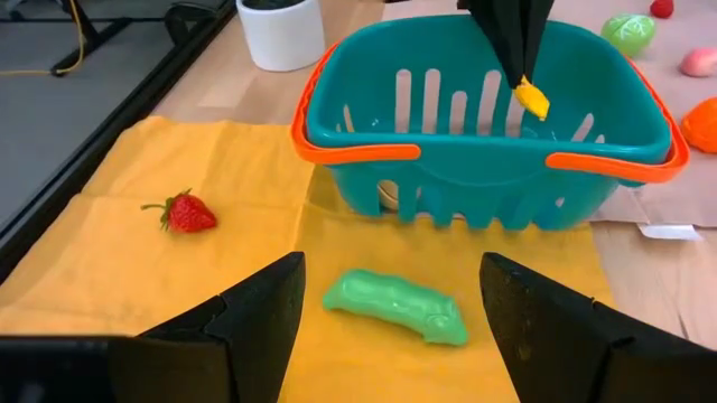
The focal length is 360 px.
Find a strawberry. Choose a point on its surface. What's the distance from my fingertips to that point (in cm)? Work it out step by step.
Where the fingertips would meet: at (395, 268), depth ≈ 11.0 cm
Strawberry: at (188, 211), depth ≈ 27.6 cm
Ahead = object depth - fingertip depth = 27.6 - 11.0 = 16.6 cm
Right of the fingertips ≈ -14.2 cm
Down from the fingertips ≈ -1.4 cm
Straight-line distance = √(ahead² + right² + down²) = √(16.6² + (-14.2)² + (-1.4)²) = 21.9 cm
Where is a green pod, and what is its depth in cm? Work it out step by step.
Pixel: (394, 307)
Edges: (334, 283), (465, 326)
Size in pixels = √((465 - 334)² + (326 - 283)²) = 138 px
Physical size ≈ 8.2 cm
Depth = focal length × physical size / size in pixels = 360 × 8.2 / 138 = 21.4 cm
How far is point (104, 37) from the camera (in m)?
2.436
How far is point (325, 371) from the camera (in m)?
0.211
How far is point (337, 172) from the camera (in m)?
0.235
